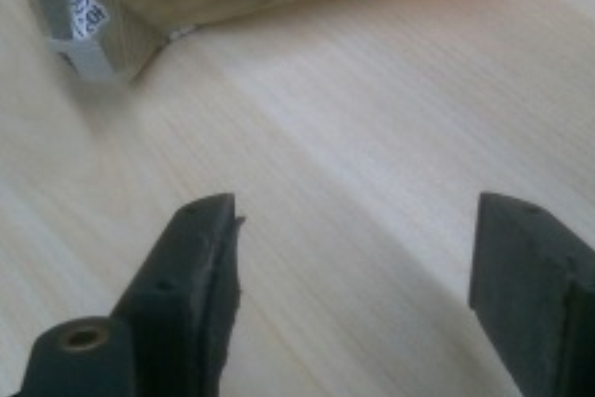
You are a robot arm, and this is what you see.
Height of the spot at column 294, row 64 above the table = 0.0 cm.
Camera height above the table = 13.1 cm.
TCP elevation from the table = 2.5 cm.
